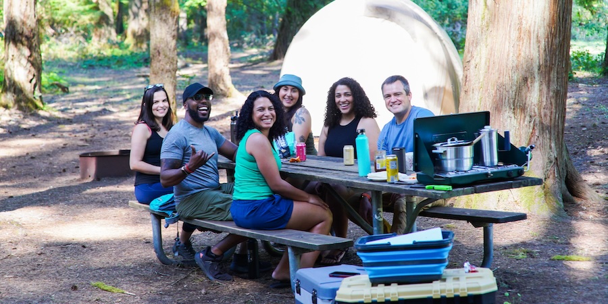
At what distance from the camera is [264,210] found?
439cm

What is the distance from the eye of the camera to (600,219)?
6062mm

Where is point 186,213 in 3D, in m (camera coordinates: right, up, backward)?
(-0.90, -0.47, -4.90)

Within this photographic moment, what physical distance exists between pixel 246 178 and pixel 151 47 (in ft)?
23.6

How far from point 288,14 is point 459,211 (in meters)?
21.6

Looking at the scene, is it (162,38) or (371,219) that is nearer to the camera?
(371,219)

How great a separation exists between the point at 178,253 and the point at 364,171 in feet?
6.36

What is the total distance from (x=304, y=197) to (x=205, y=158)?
775 millimetres

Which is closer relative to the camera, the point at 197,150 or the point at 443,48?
the point at 197,150

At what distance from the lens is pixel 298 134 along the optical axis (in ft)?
19.4

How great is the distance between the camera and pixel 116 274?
5.05m

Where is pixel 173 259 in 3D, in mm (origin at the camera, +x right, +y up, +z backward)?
(-1113, -922, -5465)

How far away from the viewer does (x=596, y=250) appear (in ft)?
16.7

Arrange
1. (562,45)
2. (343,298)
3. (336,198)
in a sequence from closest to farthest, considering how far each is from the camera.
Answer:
(343,298) < (336,198) < (562,45)

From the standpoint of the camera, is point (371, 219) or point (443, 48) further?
point (443, 48)

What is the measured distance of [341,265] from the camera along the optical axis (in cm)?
399

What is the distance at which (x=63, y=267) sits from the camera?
526cm

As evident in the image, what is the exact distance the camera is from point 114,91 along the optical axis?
20797mm

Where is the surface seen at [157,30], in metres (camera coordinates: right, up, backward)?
(-2.54, 2.11, -11.06)

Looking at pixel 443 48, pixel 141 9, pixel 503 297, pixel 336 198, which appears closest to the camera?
pixel 503 297

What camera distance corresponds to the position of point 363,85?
10.9m

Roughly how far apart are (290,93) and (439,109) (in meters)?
5.12

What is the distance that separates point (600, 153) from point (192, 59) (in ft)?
81.4
